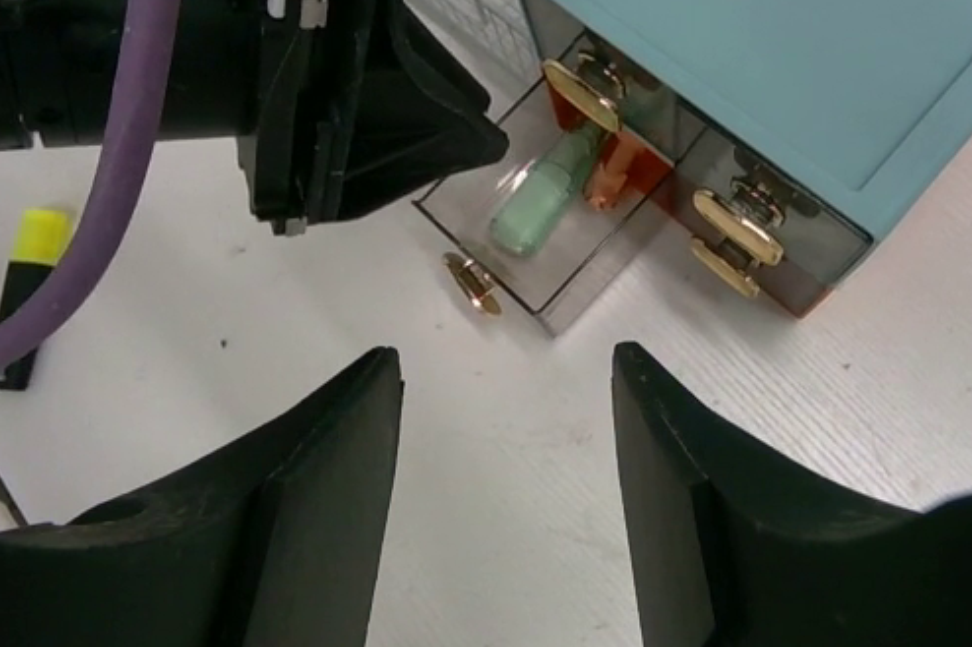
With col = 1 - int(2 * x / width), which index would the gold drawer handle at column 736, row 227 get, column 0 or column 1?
Column 0
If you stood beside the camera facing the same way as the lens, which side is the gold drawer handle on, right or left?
Right
